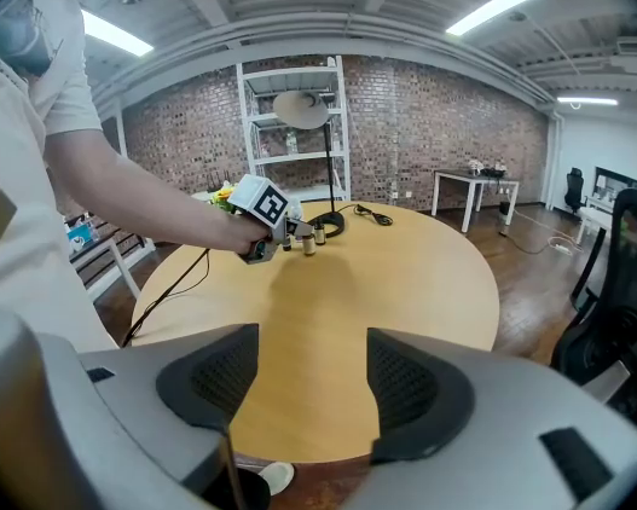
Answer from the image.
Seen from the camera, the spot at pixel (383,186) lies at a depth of 8.1 feet.
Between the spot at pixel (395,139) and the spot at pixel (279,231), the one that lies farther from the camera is the spot at pixel (395,139).
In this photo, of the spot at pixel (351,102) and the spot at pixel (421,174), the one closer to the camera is the spot at pixel (351,102).
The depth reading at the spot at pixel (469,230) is 7.0 feet.
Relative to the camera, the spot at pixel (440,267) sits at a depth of 1.2 feet.
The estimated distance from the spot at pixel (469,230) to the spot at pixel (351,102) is 7.9 feet.
